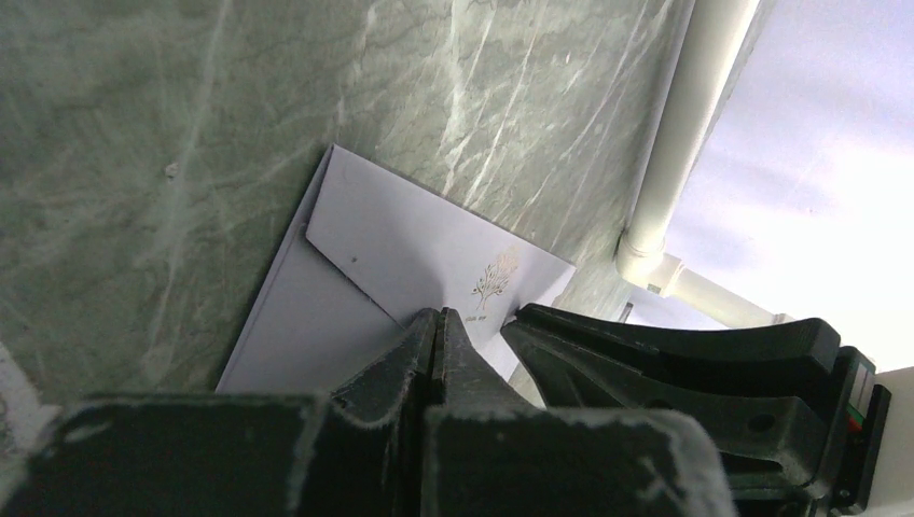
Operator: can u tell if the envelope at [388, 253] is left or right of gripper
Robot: Confirmed: left.
